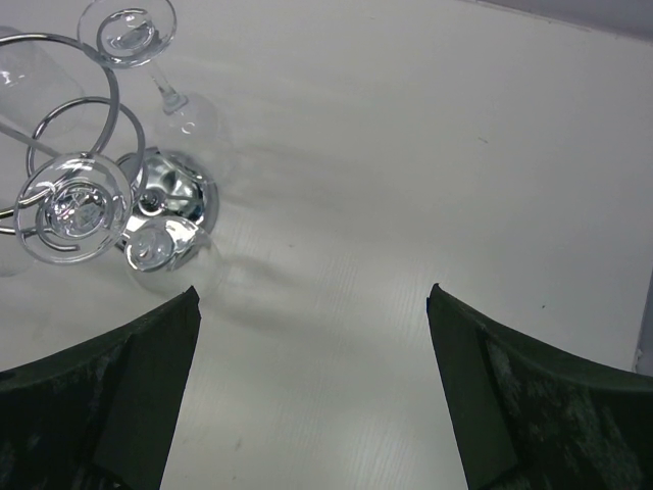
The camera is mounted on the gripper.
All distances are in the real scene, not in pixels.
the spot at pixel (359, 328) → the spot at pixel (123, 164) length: 35.6 cm
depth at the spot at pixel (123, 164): 50.2 cm
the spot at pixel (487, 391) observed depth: 9.4 cm
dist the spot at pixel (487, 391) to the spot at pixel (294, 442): 40.4 cm
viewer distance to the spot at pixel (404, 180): 48.9 cm
